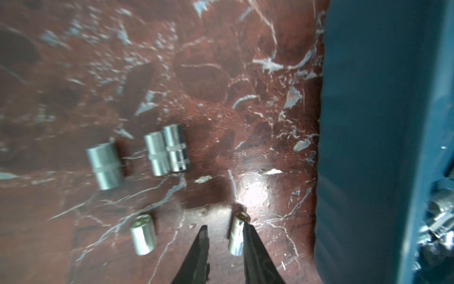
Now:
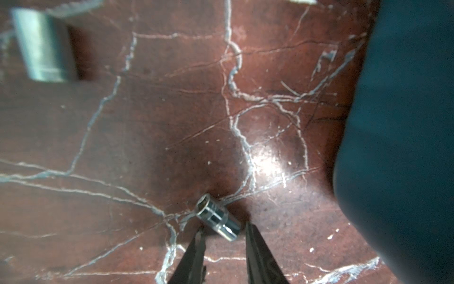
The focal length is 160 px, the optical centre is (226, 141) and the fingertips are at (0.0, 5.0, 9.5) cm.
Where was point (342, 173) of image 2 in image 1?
[319, 261]
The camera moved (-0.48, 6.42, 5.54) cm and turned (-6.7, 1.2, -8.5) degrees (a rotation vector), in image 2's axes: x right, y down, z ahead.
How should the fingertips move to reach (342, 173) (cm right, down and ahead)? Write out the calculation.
Match in image 1: (319, 261)
Lens distortion: small, but non-square pixels can throw off triangulation
Depth ~ 7.6 cm
Right of the camera = (x - centre x) * depth / focal length = (342 - 226) * 7.6 / 160 = 5.5 cm
Down from the camera = (y - centre y) * depth / focal length = (173 - 141) * 7.6 / 160 = 1.5 cm
Offset = (right, down, depth) - fingertips = (5.5, 1.5, 7.6) - (0.0, 5.0, 9.5) = (5.5, -3.5, -1.9) cm
Would the fingertips close on that exact spot? no
